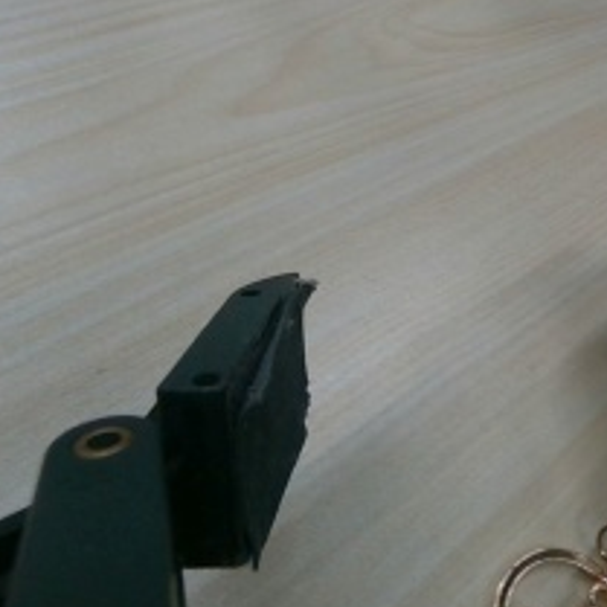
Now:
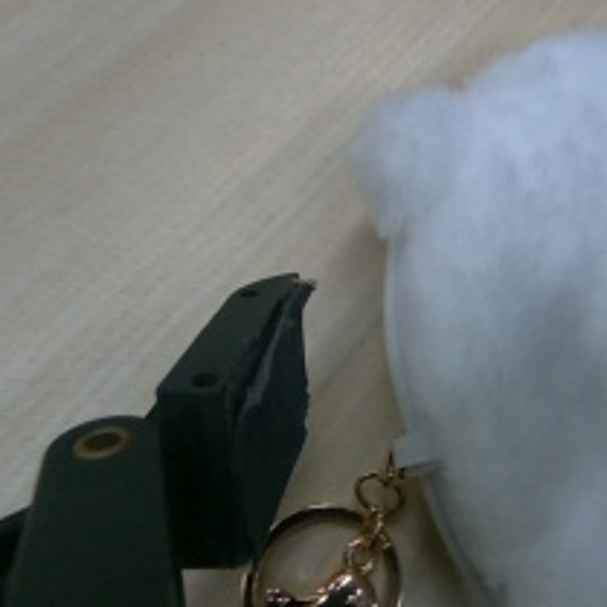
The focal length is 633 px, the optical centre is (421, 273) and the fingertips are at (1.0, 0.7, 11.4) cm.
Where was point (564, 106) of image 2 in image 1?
out of view
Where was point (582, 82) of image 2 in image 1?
out of view
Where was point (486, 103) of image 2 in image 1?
out of view
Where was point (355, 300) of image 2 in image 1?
[590, 390]
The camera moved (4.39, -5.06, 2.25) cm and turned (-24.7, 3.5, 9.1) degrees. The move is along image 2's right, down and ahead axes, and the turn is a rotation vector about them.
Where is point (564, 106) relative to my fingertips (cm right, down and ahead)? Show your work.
In image 1: out of view, so can't triangulate
Depth ~ 12.6 cm
Right of the camera = (x - centre x) * depth / focal length = (564 - 421) * 12.6 / 633 = 2.8 cm
Down from the camera = (y - centre y) * depth / focal length = (106 - 273) * 12.6 / 633 = -3.3 cm
From the fingertips = (right, down, depth) - fingertips = (2.8, -3.3, 12.6) - (1.0, 0.7, 11.4) = (1.8, -4.0, 1.2) cm
Would the fingertips close on that exact spot? no
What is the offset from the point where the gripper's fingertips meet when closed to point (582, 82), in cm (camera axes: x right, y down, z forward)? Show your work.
In image 1: out of view, so can't triangulate
Depth ~ 12.8 cm
Right of the camera = (x - centre x) * depth / focal length = (582 - 421) * 12.8 / 633 = 3.3 cm
Down from the camera = (y - centre y) * depth / focal length = (82 - 273) * 12.8 / 633 = -3.9 cm
From the fingertips = (right, down, depth) - fingertips = (3.3, -3.9, 12.8) - (1.0, 0.7, 11.4) = (2.3, -4.6, 1.4) cm
Would the fingertips close on that exact spot? no
